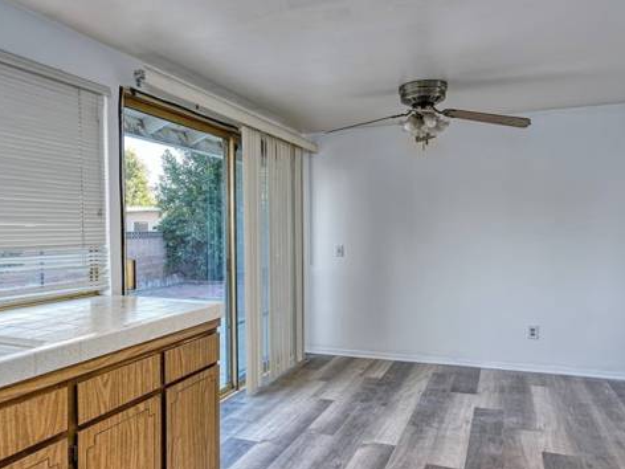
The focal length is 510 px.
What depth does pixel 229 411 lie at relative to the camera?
3.62 m

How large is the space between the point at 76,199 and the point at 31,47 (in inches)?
28.3

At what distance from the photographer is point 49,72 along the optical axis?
2.31 m

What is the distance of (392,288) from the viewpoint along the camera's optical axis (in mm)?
5063

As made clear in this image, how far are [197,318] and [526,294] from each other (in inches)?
133

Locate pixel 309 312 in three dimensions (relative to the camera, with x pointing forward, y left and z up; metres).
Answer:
(5.39, 0.05, -0.82)

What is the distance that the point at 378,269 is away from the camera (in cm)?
511

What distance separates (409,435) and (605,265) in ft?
7.97

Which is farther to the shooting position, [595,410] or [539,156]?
[539,156]

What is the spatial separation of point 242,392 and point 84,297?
1.87 metres

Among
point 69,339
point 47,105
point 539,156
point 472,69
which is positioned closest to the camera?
point 69,339

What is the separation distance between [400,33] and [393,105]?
5.11 ft

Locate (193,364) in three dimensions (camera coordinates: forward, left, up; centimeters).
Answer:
(230, 55, -60)

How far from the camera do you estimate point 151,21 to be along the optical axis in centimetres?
238

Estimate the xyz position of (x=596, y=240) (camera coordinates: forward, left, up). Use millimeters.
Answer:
(4452, -2403, -52)

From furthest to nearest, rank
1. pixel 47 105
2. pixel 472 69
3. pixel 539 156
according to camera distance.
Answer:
pixel 539 156, pixel 472 69, pixel 47 105

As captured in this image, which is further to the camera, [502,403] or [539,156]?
[539,156]

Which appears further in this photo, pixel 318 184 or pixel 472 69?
pixel 318 184

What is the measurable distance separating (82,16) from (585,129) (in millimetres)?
4002

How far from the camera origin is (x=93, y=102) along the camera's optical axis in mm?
2600

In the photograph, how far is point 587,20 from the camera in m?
2.52

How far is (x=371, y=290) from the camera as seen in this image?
5140mm

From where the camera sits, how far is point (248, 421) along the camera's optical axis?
3.43 metres
